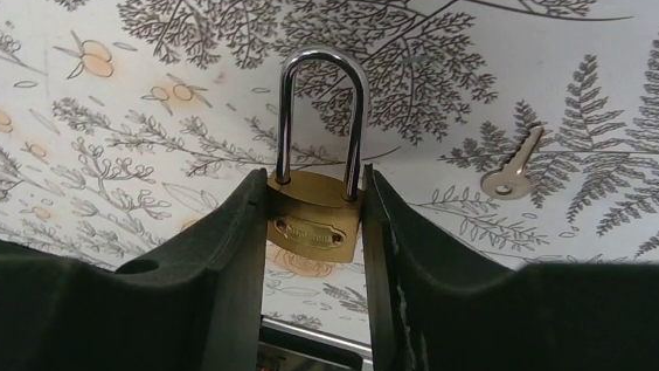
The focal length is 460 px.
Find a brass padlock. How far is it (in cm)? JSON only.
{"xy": [314, 208], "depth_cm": 13.3}
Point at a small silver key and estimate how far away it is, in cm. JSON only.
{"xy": [506, 184], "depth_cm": 15.1}
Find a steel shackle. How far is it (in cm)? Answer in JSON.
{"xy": [314, 53], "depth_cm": 12.7}
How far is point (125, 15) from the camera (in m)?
0.137
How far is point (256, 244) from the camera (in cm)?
8.7
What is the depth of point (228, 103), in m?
0.153
